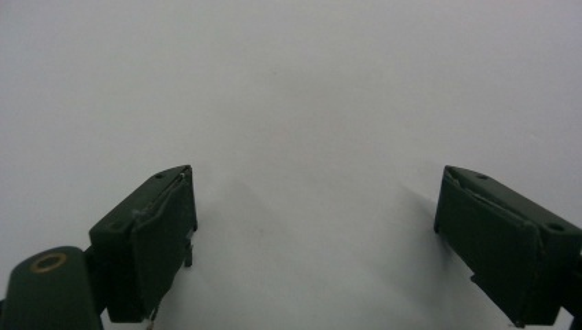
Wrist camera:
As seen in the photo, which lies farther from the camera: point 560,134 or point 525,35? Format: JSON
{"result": "point 525,35"}
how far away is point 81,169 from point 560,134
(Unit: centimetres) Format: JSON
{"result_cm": 19.0}
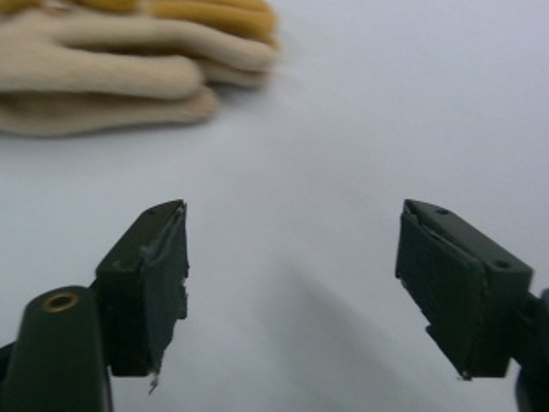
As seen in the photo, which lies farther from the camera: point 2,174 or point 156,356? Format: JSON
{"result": "point 2,174"}
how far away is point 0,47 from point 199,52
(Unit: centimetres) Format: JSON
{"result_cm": 8.3}
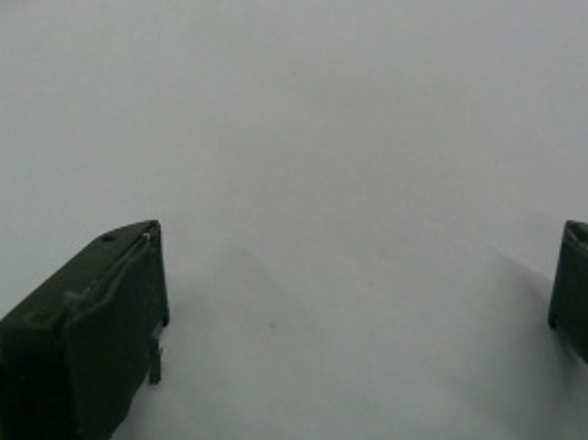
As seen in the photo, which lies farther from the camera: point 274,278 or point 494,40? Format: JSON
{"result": "point 494,40"}
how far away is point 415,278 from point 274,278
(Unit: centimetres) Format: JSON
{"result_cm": 3.1}
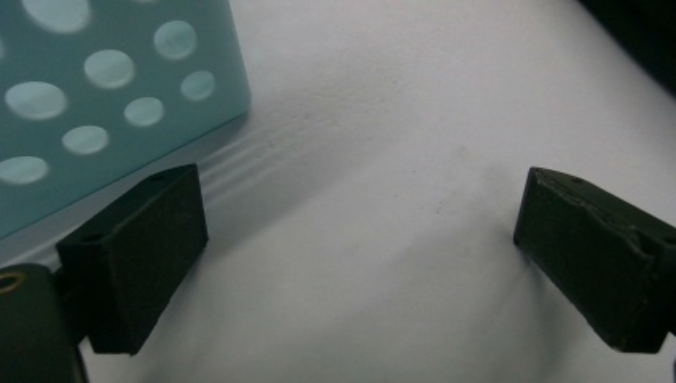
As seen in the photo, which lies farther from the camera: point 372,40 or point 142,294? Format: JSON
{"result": "point 372,40"}
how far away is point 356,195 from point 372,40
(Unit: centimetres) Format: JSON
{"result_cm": 6.5}
